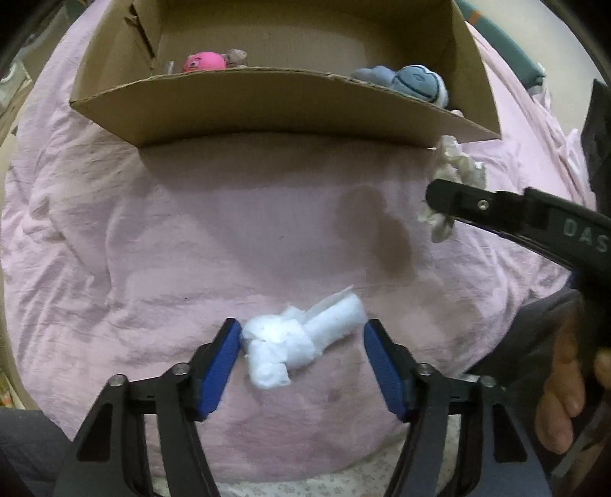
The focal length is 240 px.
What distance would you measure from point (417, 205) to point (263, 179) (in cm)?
12.2

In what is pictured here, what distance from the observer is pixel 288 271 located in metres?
0.143

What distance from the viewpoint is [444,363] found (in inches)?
5.22

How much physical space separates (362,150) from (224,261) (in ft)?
0.441

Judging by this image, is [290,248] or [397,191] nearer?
[290,248]

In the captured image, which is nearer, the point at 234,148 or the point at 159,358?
the point at 159,358

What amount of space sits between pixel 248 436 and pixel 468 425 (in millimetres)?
107

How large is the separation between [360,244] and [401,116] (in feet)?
0.301

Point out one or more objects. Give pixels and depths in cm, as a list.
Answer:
- box (267, 111): 11.8 cm
- pink sheet (191, 229): 13.3 cm

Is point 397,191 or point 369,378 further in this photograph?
point 397,191

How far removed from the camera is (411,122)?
12.8 centimetres

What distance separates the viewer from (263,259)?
0.464ft

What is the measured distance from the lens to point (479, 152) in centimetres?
23.5

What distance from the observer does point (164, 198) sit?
0.129m

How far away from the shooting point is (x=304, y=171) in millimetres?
157

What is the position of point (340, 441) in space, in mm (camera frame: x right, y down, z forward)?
(21, 103, 103)

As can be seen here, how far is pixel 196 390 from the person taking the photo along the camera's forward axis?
64mm

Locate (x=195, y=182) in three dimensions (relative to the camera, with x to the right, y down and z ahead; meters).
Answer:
(-0.070, -0.050, 0.136)
